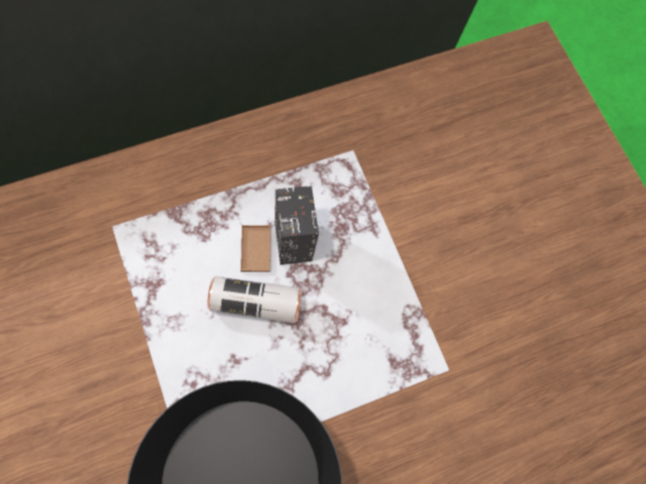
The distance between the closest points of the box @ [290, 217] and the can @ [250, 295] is 3.8 cm.
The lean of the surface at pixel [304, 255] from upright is 0 deg.
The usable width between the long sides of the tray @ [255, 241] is 4.3 cm.
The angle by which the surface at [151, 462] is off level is 82 deg.
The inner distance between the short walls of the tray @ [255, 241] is 7.2 cm.
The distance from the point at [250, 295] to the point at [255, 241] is 11.2 cm.
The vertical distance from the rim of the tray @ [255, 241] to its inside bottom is 0.8 cm.
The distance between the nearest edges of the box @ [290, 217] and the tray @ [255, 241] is 0.7 cm.
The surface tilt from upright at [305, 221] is 90 deg.
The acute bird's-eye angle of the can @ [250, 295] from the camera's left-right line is 7 deg.
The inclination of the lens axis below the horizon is 71 deg.
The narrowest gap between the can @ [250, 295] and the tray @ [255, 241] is 2.2 cm.
